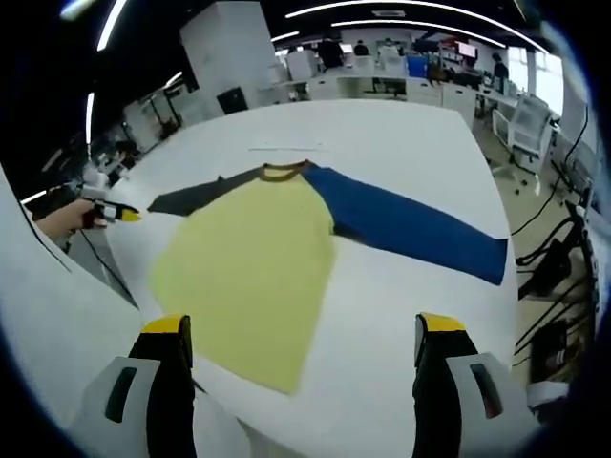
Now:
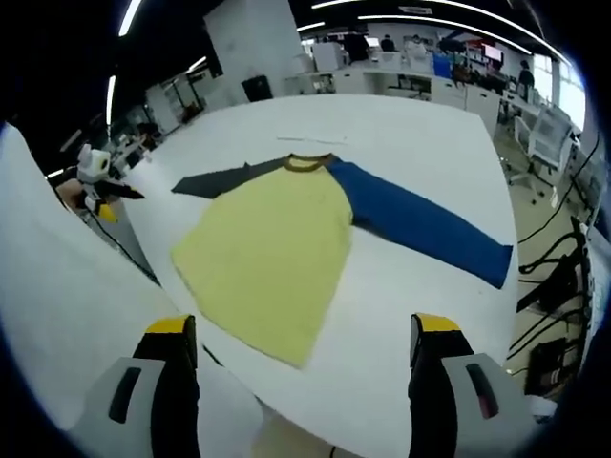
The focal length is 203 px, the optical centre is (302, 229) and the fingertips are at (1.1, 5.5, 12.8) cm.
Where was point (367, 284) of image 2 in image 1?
[354, 297]
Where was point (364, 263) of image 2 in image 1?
[350, 273]
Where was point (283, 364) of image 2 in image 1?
[272, 392]
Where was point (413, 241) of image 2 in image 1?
[401, 246]
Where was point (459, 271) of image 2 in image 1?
[452, 272]
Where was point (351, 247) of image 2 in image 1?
[335, 258]
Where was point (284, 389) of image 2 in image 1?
[275, 417]
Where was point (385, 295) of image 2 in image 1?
[375, 306]
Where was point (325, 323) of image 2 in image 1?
[313, 343]
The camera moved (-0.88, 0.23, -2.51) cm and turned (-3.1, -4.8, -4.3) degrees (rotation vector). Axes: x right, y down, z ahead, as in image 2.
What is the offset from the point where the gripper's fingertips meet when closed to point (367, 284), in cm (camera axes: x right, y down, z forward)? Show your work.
Same point in image 1: (354, 297)
Lens distortion: small
Without the rotation = (354, 297) rotated by (3.1, 4.8, 4.3) degrees = (367, 291)
Disparity in y = 291 - 284 = 7 px, too small to triangulate
Depth ≈ 26.2 cm
Right of the camera ≈ 8.9 cm
Down from the camera ≈ 7.6 cm
Offset = (right, down, depth) - fingertips = (8.9, 7.6, 26.2) - (1.1, 5.5, 12.8) = (7.8, 2.1, 13.4) cm
Is that point where the fingertips would close? no
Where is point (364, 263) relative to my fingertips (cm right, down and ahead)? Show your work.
Same point in image 1: (350, 273)
Lens distortion: small
Without the rotation = (350, 273) rotated by (3.1, 4.8, 4.3) degrees = (365, 267)
Disparity in y = 267 - 263 = 4 px, too small to triangulate
Depth ≈ 28.4 cm
Right of the camera ≈ 9.0 cm
Down from the camera ≈ 5.0 cm
Offset = (right, down, depth) - fingertips = (9.0, 5.0, 28.4) - (1.1, 5.5, 12.8) = (7.9, -0.5, 15.6) cm
Is that point where the fingertips would close? no
